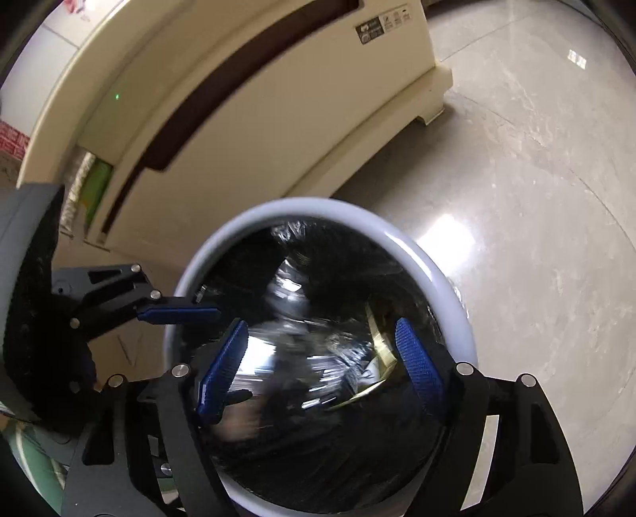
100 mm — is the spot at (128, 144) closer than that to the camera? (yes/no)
no

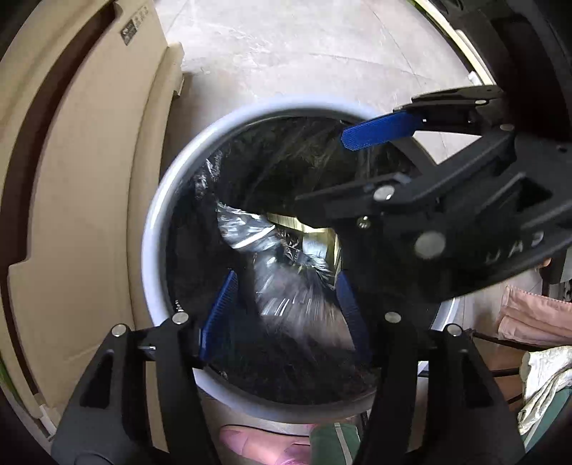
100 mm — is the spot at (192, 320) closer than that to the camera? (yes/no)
yes

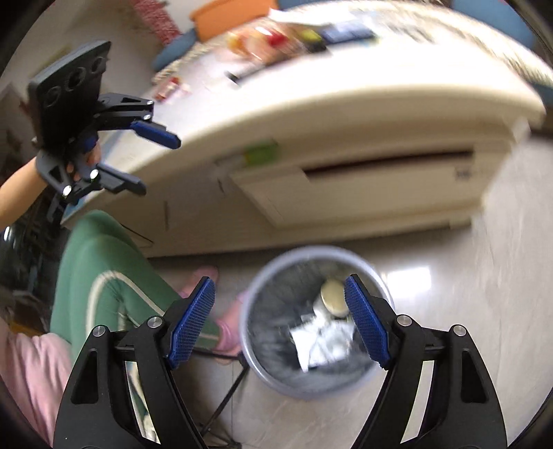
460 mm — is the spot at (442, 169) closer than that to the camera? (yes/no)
yes

